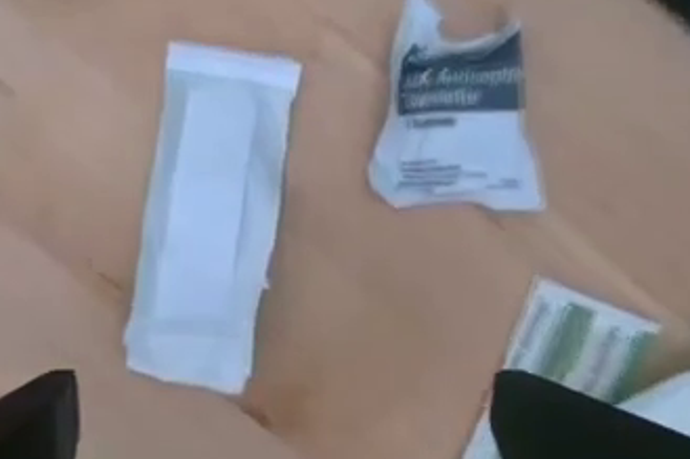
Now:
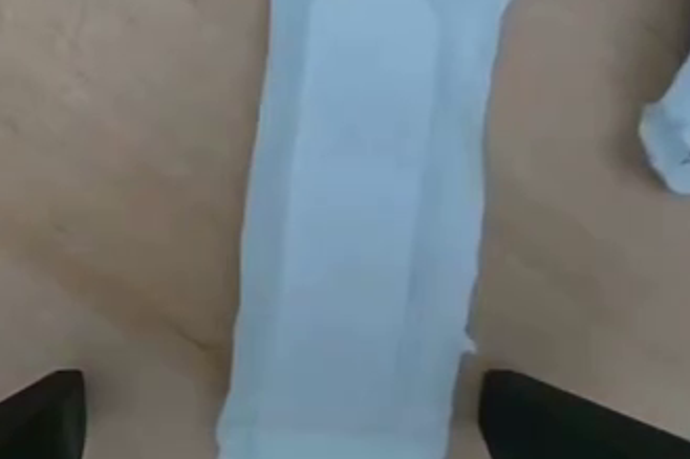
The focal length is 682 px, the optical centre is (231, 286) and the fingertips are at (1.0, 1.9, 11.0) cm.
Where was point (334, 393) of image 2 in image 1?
[192, 313]
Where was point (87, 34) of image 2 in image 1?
[64, 106]
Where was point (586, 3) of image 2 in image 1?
[338, 101]
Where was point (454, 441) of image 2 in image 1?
[260, 343]
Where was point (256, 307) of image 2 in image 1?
[149, 259]
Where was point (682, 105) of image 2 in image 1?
[388, 157]
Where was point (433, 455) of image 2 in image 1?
[246, 350]
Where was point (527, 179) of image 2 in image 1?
[312, 197]
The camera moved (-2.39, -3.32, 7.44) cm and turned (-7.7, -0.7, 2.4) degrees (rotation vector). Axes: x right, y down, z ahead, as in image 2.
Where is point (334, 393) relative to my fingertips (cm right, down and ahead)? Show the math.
Same point in image 1: (192, 313)
Lens distortion: small
With the camera's turn undone = (192, 313) rotated by (7.7, 0.7, -2.4) degrees = (199, 223)
Shift in y = 223 − 393 = -170 px
Pixels from centre = 223 − 286 = -63 px
Depth = (focal length × move down − pixels from centre × move ahead) / shift = (682 × (-3.32) − (-63) × 7.44) / (-170) = (-2264.24 − (-468.72)) / (-170) = -1795.52 / (-170) = 10.6 cm
Right of the camera = (x − centre x) × depth / focal length = (334 − 231) × 10.6 / 682 = 1.6 cm
Down from the camera = (y − centre y) × depth / focal length = (393 − 286) × 10.6 / 682 = 1.7 cm
From the fingertips = (right, down, depth) − fingertips = (1.6, 1.7, 10.6) − (1.0, 1.9, 11.0) = (0.6, -0.2, -0.4) cm
Between the fingers? yes
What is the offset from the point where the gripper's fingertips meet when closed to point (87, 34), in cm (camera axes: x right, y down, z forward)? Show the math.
Same point in image 1: (64, 106)
Lens distortion: small
With the camera's turn undone = (64, 106) rotated by (7.7, 0.7, -2.4) degrees = (56, 12)
Shift in x = 56 − 87 = -31 px
Pixels from centre = 56 − 231 = -175 px
Depth = (focal length × move right − pixels from centre × move ahead) / shift = (682 × (-2.39) − (-175) × 7.44) / (-31) = (-1629.98 − (-1302)) / (-31) = -327.98 / (-31) = 10.6 cm
Right of the camera = (x − centre x) × depth / focal length = (87 − 231) × 10.6 / 682 = -2.2 cm
Down from the camera = (y − centre y) × depth / focal length = (34 − 286) × 10.6 / 682 = -3.9 cm
From the fingertips = (right, down, depth) − fingertips = (-2.2, -3.9, 10.6) − (1.0, 1.9, 11.0) = (-3.2, -5.8, -0.4) cm
Between the fingers? no
